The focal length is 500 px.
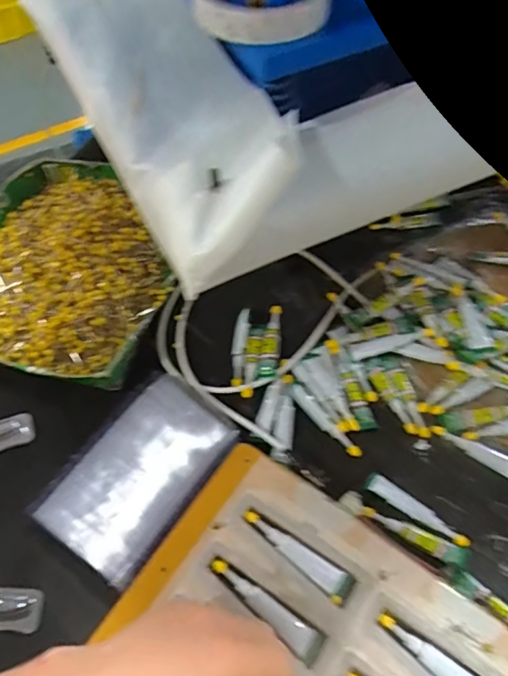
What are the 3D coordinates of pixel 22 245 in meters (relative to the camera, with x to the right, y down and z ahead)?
(-0.232, -0.093, 0.497)

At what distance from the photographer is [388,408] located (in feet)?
1.49

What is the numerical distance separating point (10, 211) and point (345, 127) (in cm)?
37.7

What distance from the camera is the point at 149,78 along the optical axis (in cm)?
39.8

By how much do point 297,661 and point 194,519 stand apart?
113 millimetres

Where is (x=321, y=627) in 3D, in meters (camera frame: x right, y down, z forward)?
(0.046, 0.195, 0.346)

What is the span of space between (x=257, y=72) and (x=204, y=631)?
0.34 m

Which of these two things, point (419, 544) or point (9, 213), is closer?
point (419, 544)

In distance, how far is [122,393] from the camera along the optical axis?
45.2cm

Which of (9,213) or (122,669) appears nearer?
(122,669)

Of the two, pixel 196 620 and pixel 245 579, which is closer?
pixel 196 620

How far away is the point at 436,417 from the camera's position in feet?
1.47

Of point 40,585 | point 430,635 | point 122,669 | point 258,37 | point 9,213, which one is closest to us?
point 122,669

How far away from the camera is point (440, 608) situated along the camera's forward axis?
0.35m

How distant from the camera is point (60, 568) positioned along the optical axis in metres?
0.40

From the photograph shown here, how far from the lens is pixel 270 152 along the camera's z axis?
0.967 ft

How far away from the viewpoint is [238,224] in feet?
1.03

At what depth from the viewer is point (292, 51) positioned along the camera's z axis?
1.028 feet

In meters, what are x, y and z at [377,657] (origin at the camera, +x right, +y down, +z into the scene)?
(0.080, 0.206, 0.333)

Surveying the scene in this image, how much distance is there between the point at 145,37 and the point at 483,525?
49.5 centimetres

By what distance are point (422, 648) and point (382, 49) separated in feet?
1.32

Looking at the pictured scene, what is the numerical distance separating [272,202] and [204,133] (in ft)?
0.27

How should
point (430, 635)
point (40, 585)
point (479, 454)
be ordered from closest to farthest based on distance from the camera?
point (430, 635), point (40, 585), point (479, 454)
